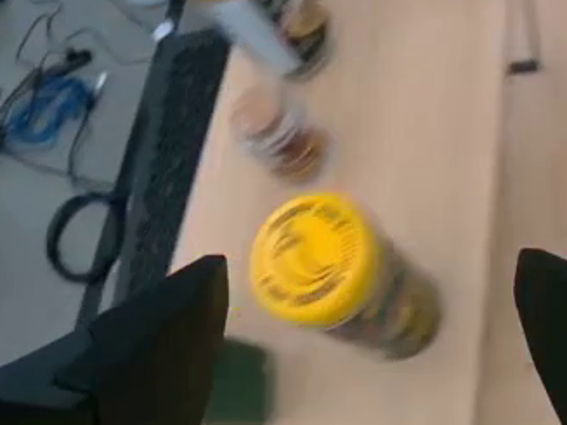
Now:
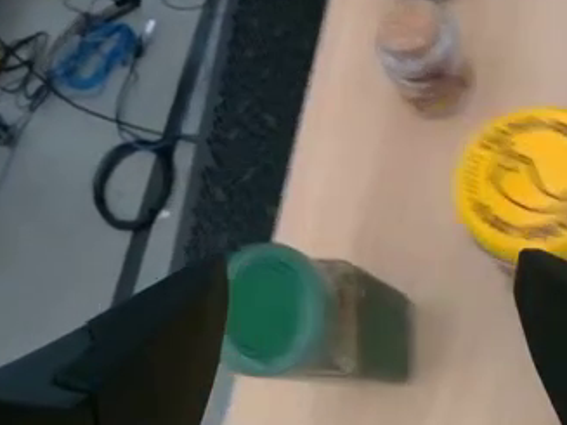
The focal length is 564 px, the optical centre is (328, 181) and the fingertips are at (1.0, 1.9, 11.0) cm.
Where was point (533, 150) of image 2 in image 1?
[304, 230]
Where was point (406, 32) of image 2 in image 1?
[252, 119]
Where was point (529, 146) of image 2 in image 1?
[301, 227]
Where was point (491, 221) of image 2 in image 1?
[274, 293]
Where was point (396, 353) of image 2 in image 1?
[254, 402]
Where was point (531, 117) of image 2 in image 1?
[309, 201]
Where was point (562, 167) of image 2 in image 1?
[325, 243]
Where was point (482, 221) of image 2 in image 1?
[268, 294]
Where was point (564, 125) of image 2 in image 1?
[326, 209]
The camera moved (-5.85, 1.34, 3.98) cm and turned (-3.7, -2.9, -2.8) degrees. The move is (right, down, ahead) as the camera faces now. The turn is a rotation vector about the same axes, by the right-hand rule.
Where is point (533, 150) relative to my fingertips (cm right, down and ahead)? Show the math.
Same point in image 1: (304, 230)
Lens distortion: small
Corrected for the turn = (304, 230) rotated by (3.7, 2.9, 2.8) degrees = (331, 193)
Shift in x = 331 − 533 = -202 px
Pixels from centre = 331 − 328 = 3 px
Depth = (focal length × move right − pixels from centre × move ahead) ÷ shift = (564 × (-5.85) − 3 × 3.98) ÷ (-202) = (-3299.4 − 11.94) ÷ (-202) = -3311.34 ÷ (-202) = 16.4 cm
Right of the camera = (x − centre x) × depth ÷ focal length = (533 − 328) × 16.4 ÷ 564 = 6.0 cm
Down from the camera = (y − centre y) × depth ÷ focal length = (150 − 181) × 16.4 ÷ 564 = -0.9 cm
From the fingertips = (right, down, depth) − fingertips = (6.0, -0.9, 16.4) − (1.0, 1.9, 11.0) = (5.0, -2.8, 5.4) cm
Between the fingers? no
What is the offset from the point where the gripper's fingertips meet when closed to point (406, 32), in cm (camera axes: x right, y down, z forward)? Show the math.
Same point in image 1: (252, 119)
Lens distortion: small
Corrected for the turn = (252, 119) rotated by (3.7, 2.9, 2.8) degrees = (284, 79)
Shift in x = 284 − 406 = -122 px
Pixels from centre = 284 − 328 = -44 px
Depth = (focal length × move right − pixels from centre × move ahead) ÷ shift = (564 × (-5.85) − (-44) × 3.98) ÷ (-122) = (-3299.4 − (-175.12)) ÷ (-122) = -3124.28 ÷ (-122) = 25.6 cm
Right of the camera = (x − centre x) × depth ÷ focal length = (406 − 328) × 25.6 ÷ 564 = 3.5 cm
Down from the camera = (y − centre y) × depth ÷ focal length = (32 − 181) × 25.6 ÷ 564 = -6.8 cm
From the fingertips = (right, down, depth) − fingertips = (3.5, -6.8, 25.6) − (1.0, 1.9, 11.0) = (2.5, -8.7, 14.6) cm
Between the fingers? no
